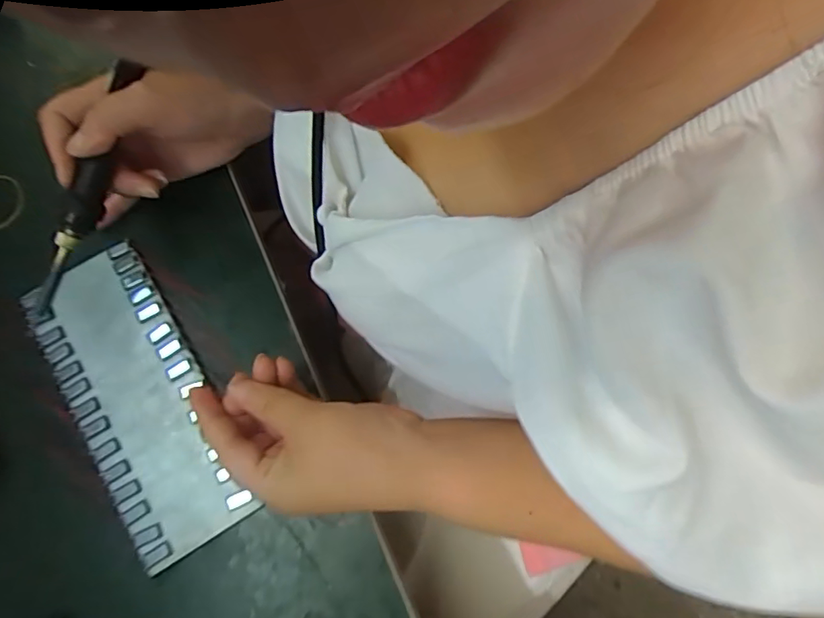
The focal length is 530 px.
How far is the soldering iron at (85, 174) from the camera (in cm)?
29.9
